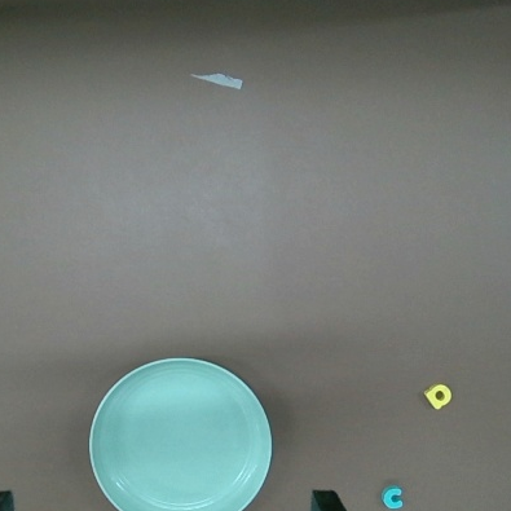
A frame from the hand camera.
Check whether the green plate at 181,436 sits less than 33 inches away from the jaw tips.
yes
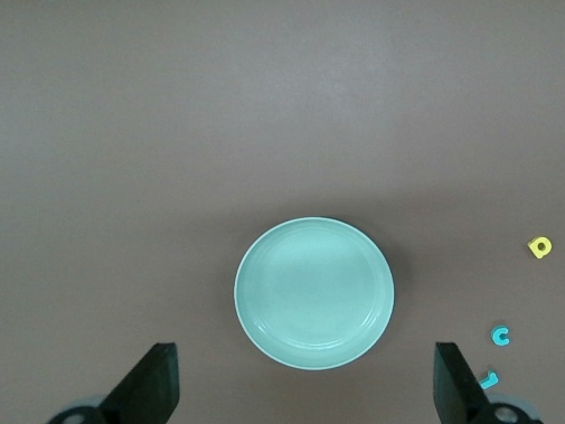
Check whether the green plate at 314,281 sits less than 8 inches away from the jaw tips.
no
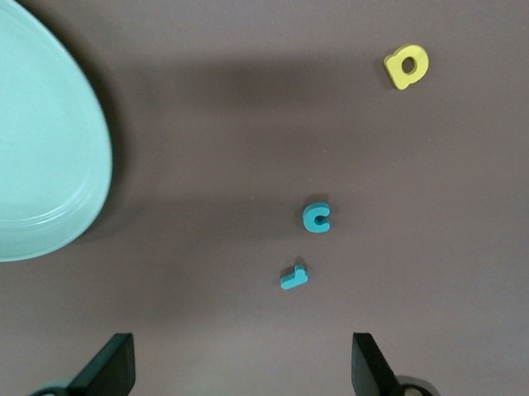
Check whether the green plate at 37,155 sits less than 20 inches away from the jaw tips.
yes
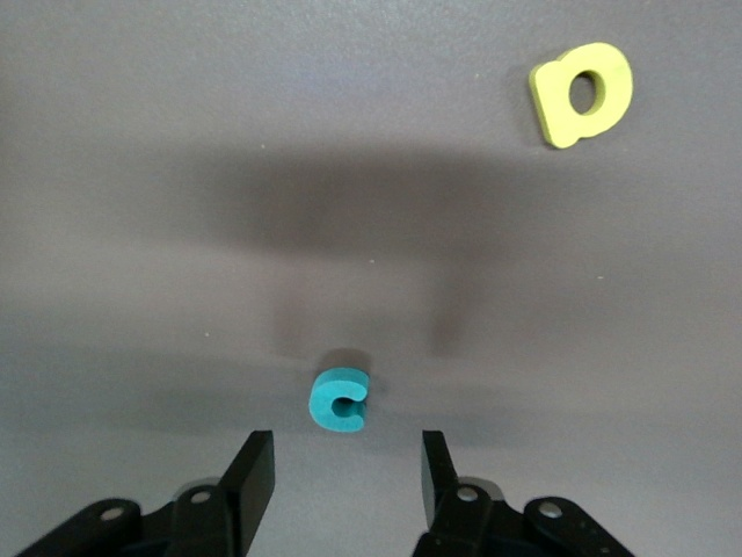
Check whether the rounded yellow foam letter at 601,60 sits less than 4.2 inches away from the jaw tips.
no
